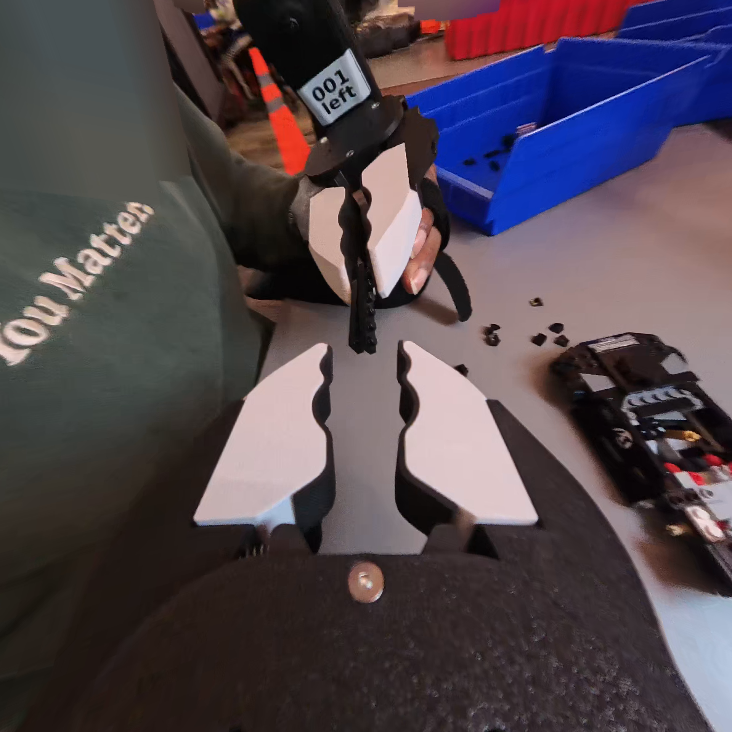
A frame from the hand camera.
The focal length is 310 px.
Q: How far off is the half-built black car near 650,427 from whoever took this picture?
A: Around 7.3 inches.
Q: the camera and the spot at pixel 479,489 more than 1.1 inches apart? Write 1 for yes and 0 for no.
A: 1
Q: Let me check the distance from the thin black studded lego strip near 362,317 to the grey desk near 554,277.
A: Looks like 10.3 inches.
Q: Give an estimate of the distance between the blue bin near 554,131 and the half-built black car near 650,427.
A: Straight line: 10.6 inches.
